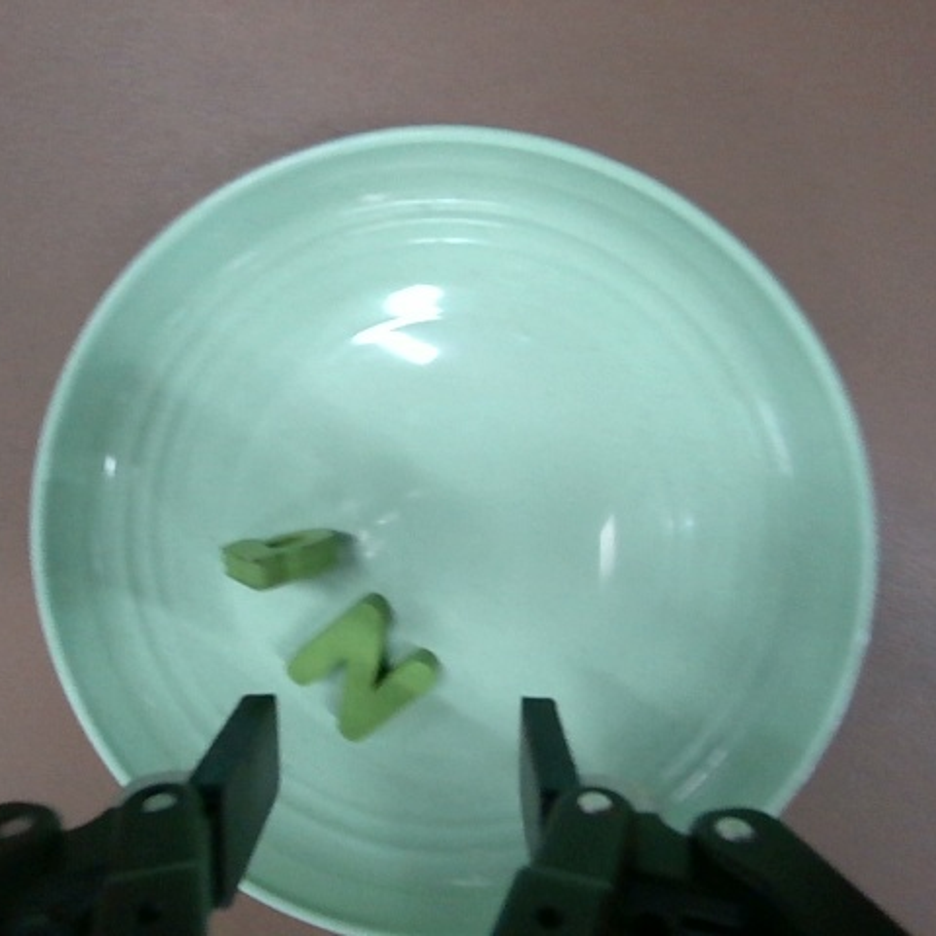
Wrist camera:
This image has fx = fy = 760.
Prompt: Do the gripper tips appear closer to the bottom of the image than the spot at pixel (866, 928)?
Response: no

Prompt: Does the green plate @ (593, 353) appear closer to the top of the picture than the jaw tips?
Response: yes

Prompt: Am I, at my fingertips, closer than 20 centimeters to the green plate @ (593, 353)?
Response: yes

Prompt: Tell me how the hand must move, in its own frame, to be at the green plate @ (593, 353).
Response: right 4.7 centimeters / up 9.0 centimeters / forward 2.9 centimeters

